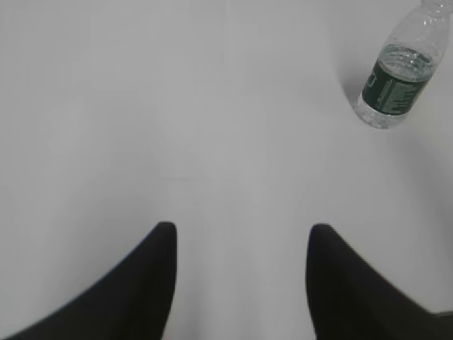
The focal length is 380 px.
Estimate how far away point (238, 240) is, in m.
0.36
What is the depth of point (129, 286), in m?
0.08
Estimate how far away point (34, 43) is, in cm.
51.8
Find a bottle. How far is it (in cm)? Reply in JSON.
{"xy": [410, 56], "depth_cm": 40.5}
